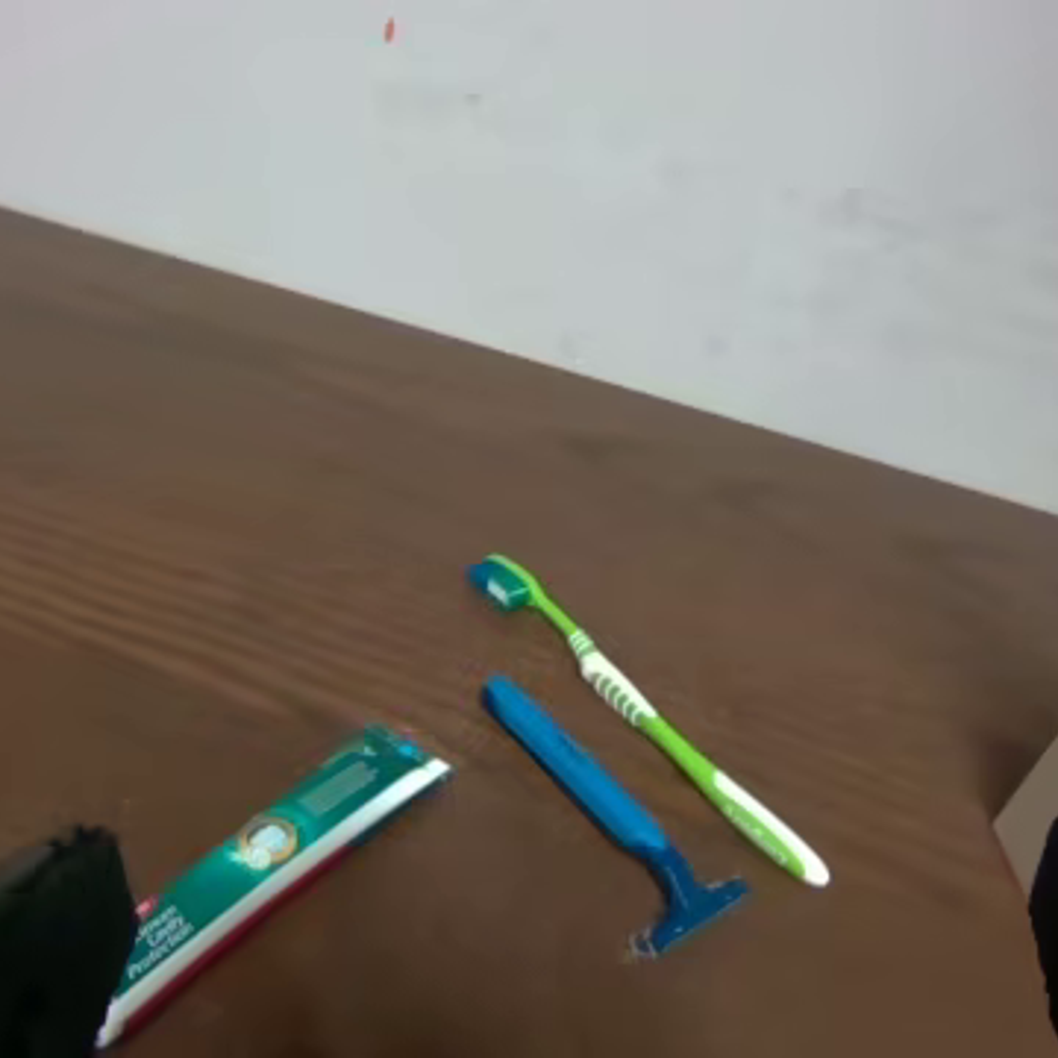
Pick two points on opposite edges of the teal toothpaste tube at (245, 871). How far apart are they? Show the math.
Real span: about 2.0 cm
Endpoints: (223, 843), (271, 903)
Span in the image = sqrt((271 - 223)^2 + (903 - 843)^2) = 77 px
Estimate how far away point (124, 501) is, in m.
0.396
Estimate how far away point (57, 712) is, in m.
0.299
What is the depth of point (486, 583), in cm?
39.8
